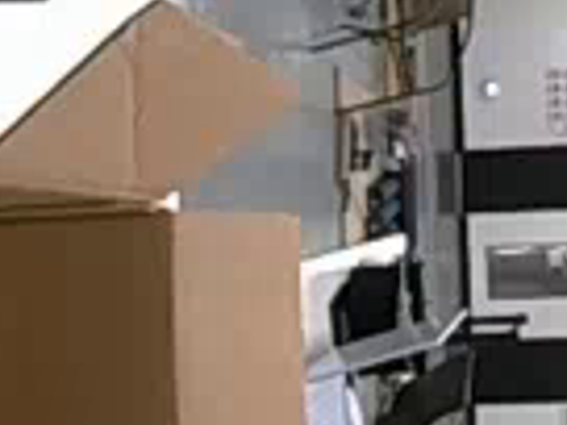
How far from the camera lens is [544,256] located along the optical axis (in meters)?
7.69

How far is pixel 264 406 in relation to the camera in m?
0.41

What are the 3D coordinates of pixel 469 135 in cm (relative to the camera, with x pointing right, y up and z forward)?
(163.4, 67.8, 780.6)

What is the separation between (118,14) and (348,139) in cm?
424.5

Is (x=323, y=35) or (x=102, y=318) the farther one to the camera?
(x=323, y=35)

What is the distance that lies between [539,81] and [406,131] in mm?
2391

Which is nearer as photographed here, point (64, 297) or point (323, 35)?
point (64, 297)

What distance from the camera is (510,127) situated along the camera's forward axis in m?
7.73

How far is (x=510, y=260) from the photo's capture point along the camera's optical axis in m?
7.75

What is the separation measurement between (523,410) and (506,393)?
246 mm

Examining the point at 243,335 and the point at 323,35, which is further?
the point at 323,35

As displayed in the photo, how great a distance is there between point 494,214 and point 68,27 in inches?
295.32

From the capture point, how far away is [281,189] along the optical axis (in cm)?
380.1

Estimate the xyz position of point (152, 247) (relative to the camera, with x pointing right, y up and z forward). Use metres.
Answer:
(-0.051, -0.015, 0.384)

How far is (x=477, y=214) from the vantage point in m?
7.82

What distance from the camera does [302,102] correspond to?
4.10 meters

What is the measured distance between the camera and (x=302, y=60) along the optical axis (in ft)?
13.56

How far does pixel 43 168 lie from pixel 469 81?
779.1 centimetres

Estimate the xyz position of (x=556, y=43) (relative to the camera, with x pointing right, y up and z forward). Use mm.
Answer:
(2387, 1485, 7681)

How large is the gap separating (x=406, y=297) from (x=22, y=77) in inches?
47.27

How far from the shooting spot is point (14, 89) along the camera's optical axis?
0.50 meters
